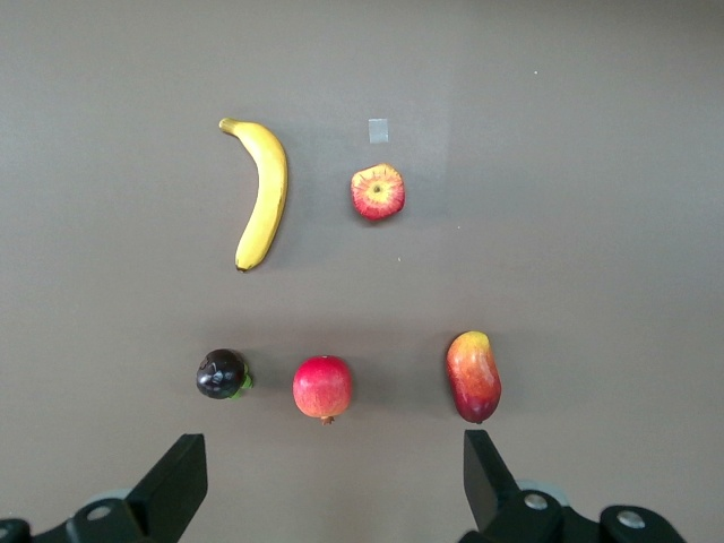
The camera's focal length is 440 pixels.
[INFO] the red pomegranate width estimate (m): 0.07
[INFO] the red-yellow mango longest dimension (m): 0.11
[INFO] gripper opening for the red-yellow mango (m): 0.06
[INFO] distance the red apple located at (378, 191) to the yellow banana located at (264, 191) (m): 0.14
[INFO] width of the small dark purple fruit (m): 0.06
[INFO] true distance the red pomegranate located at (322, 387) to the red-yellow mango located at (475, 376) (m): 0.19
